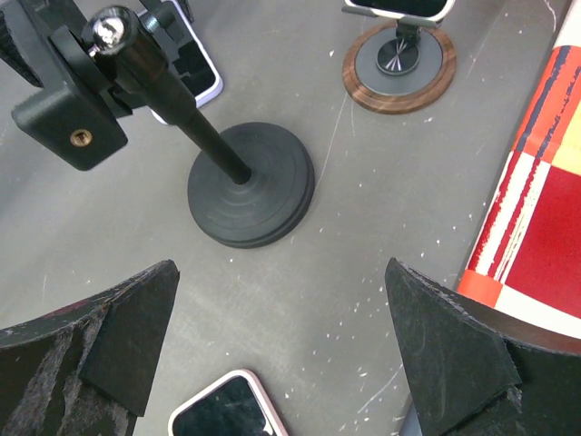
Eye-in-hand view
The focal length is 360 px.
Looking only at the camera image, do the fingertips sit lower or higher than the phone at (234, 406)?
Higher
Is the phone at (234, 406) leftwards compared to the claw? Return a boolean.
True
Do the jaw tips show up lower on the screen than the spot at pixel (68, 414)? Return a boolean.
False
